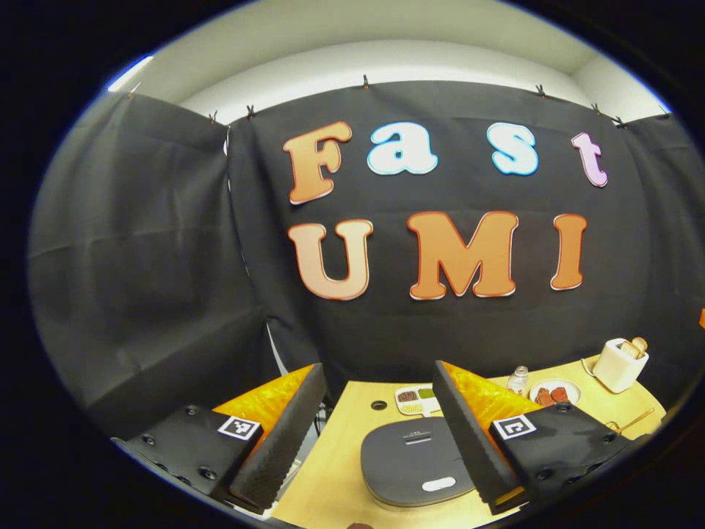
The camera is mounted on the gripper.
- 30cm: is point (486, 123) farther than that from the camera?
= yes
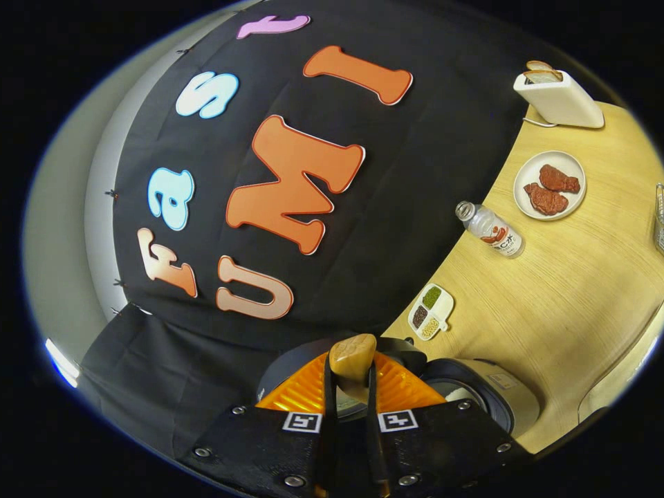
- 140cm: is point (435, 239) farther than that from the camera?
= no
